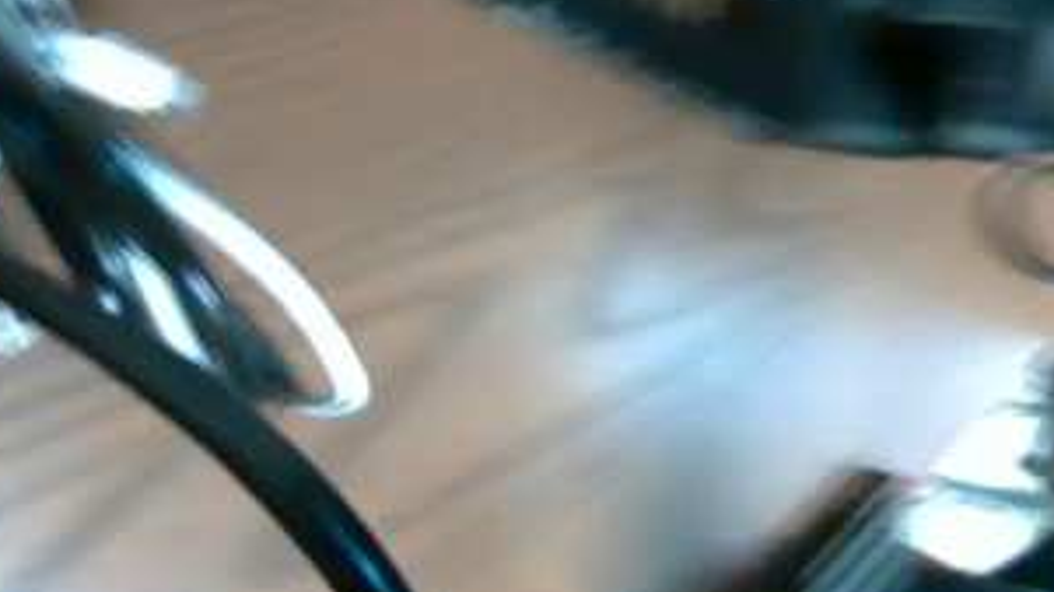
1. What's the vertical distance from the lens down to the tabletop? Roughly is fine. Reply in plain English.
The camera is at 23 centimetres.
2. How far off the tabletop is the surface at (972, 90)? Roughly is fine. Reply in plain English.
It's 16 centimetres up.
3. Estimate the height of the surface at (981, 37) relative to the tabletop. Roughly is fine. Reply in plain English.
It's 16 centimetres up.
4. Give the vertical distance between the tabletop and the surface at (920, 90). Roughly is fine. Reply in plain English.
Its height is 16 centimetres.
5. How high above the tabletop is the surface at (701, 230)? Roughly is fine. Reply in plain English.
Its height is 0 centimetres.
